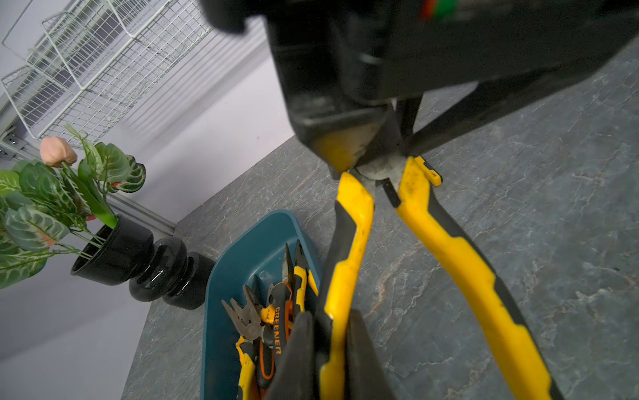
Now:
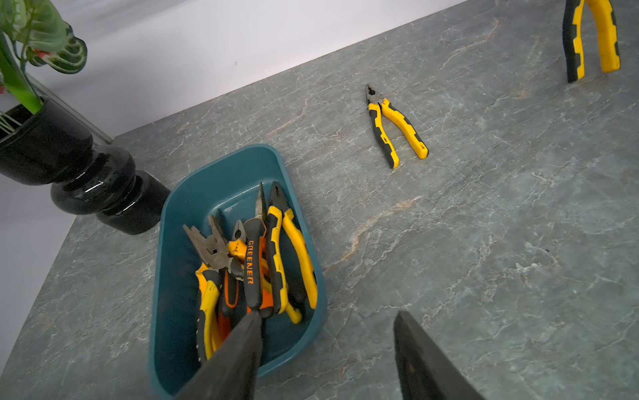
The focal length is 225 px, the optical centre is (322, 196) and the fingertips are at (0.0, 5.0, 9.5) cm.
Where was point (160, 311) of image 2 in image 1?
[209, 387]
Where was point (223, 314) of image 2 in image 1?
[261, 387]
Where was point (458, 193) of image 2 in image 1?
[485, 216]
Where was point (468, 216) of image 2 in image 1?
[502, 241]
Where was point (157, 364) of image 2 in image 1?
out of view
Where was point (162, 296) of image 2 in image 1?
[210, 372]
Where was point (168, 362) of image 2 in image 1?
out of view
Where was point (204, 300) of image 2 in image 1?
[241, 375]
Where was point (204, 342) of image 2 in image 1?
out of view
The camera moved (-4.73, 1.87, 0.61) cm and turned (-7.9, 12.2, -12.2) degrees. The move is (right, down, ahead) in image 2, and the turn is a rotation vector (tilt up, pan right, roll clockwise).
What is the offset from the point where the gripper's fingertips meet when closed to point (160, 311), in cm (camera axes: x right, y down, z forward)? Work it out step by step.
Same point in image 1: (209, 387)
Lens distortion: small
Corrected for the turn = (209, 387) rotated by (7.9, -12.2, 12.2) degrees = (118, 330)
Disparity in x = 118 − 160 = -42 px
Pixels from centre = 118 − 322 = -204 px
Depth = (focal length × move right − pixels from centre × move ahead) / disparity = (225 × (-4.73) − (-204) × 0.61) / (-42) = (-1064.25 − (-124.44)) / (-42) = -939.81 / (-42) = 22.4 cm
Right of the camera ≈ -16.2 cm
Down from the camera ≈ 10.7 cm
Offset = (right, down, depth) − fingertips = (-16.2, 10.7, 22.4) − (0.0, 5.0, 9.5) = (-16.2, 5.7, 12.9) cm
Between the fingers? no
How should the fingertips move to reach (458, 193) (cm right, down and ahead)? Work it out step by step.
Same point in image 1: (485, 216)
Lens distortion: small
Corrected for the turn = (485, 216) rotated by (7.9, -12.2, 12.2) degrees = (416, 210)
Disparity in x = 416 − 458 = -42 px
Pixels from centre = 416 − 322 = 94 px
Depth = (focal length × move right − pixels from centre × move ahead) / disparity = (225 × (-4.73) − 94 × 0.61) / (-42) = (-1064.25 − 57.34) / (-42) = -1121.59 / (-42) = 26.7 cm
Right of the camera = (x − centre x) × depth / focal length = (458 − 322) × 26.7 / 225 = 16.1 cm
Down from the camera = (y − centre y) × depth / focal length = (193 − 196) × 26.7 / 225 = -0.4 cm
Offset = (right, down, depth) − fingertips = (16.1, -0.4, 26.7) − (0.0, 5.0, 9.5) = (16.1, -5.4, 17.2) cm
Between the fingers? no
